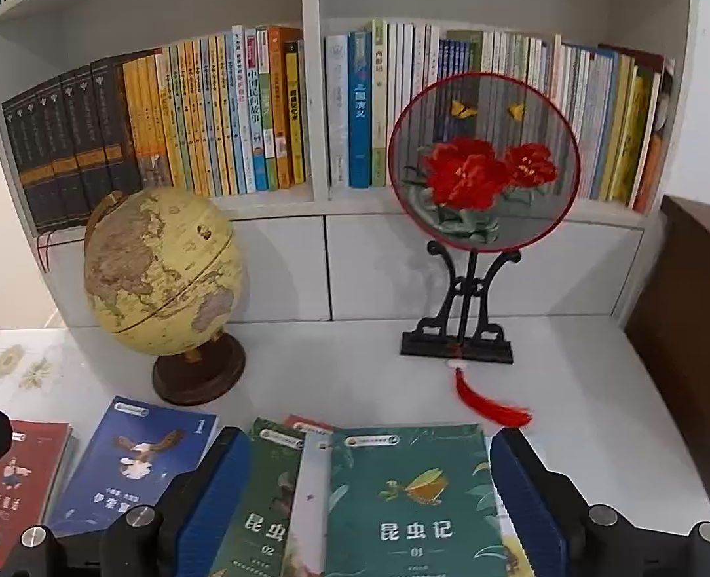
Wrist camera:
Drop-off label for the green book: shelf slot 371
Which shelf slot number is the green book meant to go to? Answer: The green book is meant to go to shelf slot 371.
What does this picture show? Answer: A robot's gripper is over a white desk with books, a globe and a decorative round fan on a stand, with shelves full of books behind.
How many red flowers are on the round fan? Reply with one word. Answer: Two
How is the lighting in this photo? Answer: Fairly bright and even
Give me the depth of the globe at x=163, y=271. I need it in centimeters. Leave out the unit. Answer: 35.1
